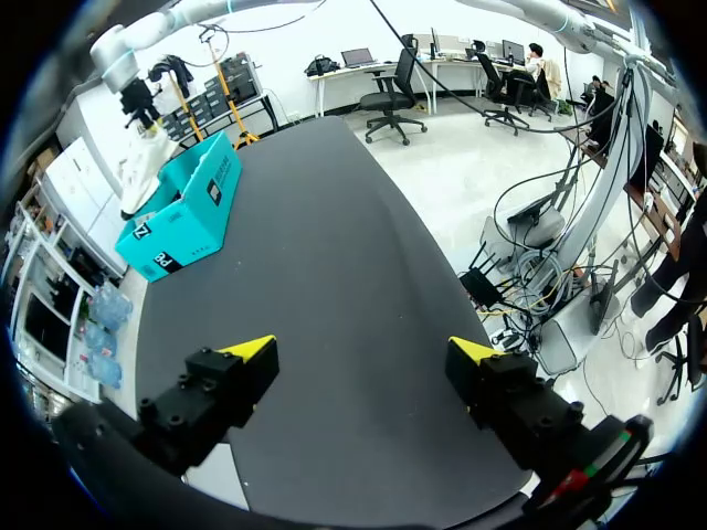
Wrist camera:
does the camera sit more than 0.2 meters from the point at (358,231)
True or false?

True

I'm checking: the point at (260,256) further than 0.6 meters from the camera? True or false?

False

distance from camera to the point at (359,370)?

It's roughly 0.272 meters from the lens.

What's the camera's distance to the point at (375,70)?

Maybe 1.922 meters.

